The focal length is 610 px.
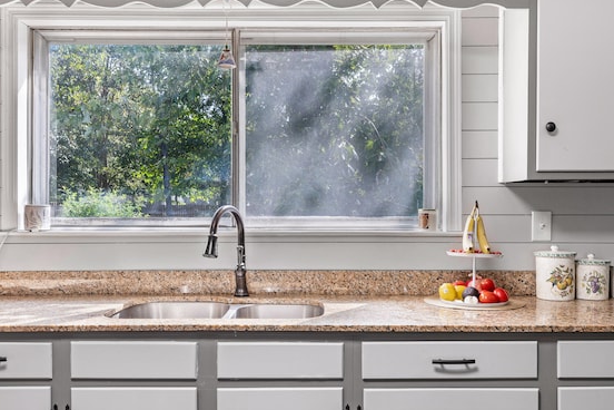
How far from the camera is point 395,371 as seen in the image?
5.98 ft

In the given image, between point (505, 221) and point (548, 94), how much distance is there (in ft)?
1.81

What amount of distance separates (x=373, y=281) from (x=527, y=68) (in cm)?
96

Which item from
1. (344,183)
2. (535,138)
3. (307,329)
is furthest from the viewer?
(344,183)

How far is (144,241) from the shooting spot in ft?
7.87

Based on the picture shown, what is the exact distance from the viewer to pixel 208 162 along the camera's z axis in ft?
8.30

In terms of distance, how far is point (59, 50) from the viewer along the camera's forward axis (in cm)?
254

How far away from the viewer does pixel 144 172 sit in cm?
254

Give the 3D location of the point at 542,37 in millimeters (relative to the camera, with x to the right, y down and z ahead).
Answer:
(809, -576, 2114)

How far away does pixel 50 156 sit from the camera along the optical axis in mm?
2532

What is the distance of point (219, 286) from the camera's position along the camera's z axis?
2.40 metres

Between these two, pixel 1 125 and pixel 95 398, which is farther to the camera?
pixel 1 125

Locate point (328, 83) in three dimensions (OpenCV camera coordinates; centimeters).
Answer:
(9, -50, 253)

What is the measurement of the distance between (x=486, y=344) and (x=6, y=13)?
2154mm

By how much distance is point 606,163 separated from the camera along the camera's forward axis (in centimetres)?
210

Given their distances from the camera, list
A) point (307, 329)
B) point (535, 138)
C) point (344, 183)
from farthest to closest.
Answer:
point (344, 183)
point (535, 138)
point (307, 329)

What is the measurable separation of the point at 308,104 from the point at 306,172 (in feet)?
0.92

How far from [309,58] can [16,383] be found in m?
1.61

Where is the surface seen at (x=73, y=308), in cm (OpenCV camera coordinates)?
(-79, 35, 207)

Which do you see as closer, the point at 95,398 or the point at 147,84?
the point at 95,398

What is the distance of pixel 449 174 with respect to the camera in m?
2.43

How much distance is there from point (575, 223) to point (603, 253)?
16cm

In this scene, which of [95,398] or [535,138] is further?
[535,138]
